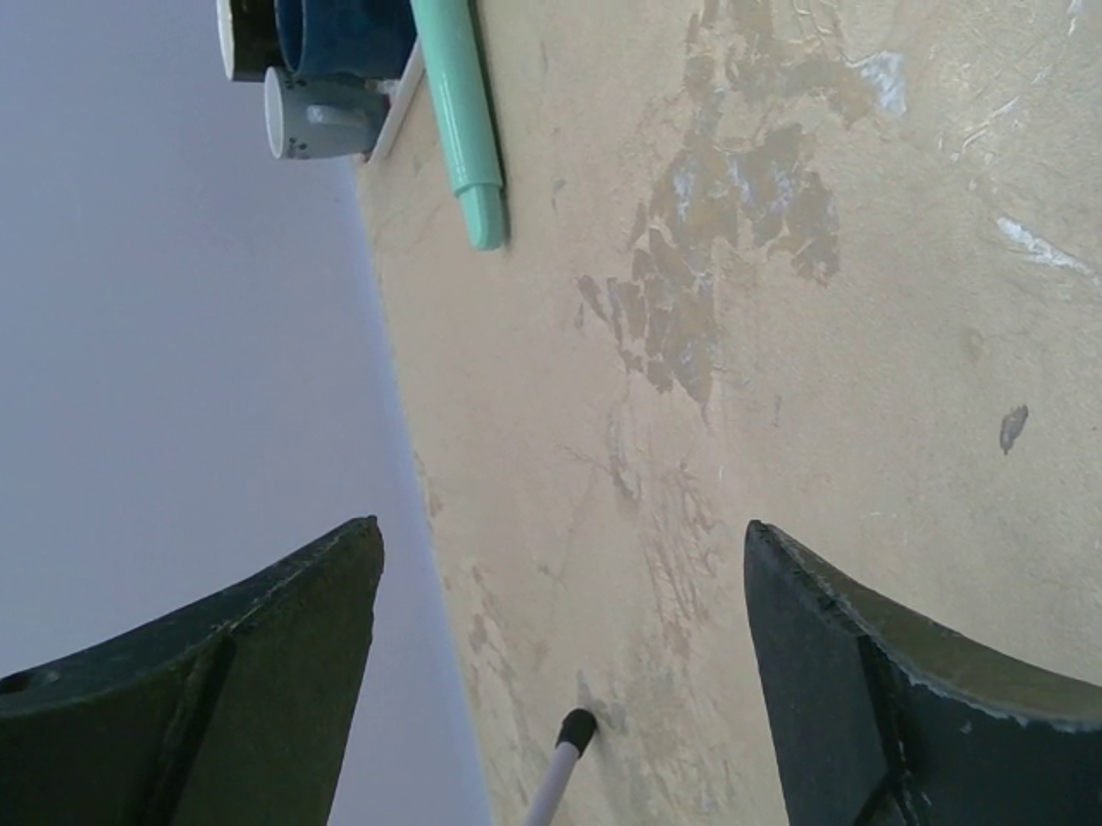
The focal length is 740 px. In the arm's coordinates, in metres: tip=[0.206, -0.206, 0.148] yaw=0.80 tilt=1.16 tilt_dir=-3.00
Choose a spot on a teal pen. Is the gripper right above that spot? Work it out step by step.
Teal pen: pixel (446, 61)
Spot straight below the gripper: (982, 449)
Gap right in the image ≈ -0.341 m
Gap up in the image ≈ 0.160 m
Image right, in the arm's axes = (cos(yaw), sin(yaw)) = (cos(0.80), sin(0.80)) = (0.697, 0.717)
Image up, in the arm's axes = (-sin(yaw), cos(yaw)) = (-0.717, 0.697)
Move = gap right * image right + gap up * image up = -0.341 * (0.697, 0.717) + 0.160 * (-0.717, 0.697) = (-0.352, -0.133) m
Goal = tip + move = (0.206, -0.206) + (-0.352, -0.133) = (-0.146, -0.339) m
Length of the move = sqrt((-0.352)^2 + (-0.133)^2) = 0.376 m
Lined up (within 0.02 m)? 0.376 >= 0.02, so no
